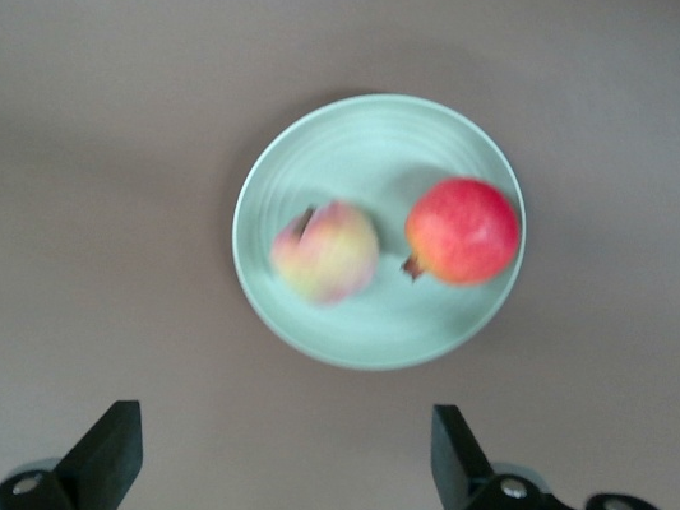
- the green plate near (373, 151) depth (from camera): 0.375 meters
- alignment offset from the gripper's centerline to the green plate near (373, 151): 0.051 meters to the right, 0.098 meters up
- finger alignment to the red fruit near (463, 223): 0.108 meters to the right, 0.047 meters up
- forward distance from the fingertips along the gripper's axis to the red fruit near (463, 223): 0.177 meters
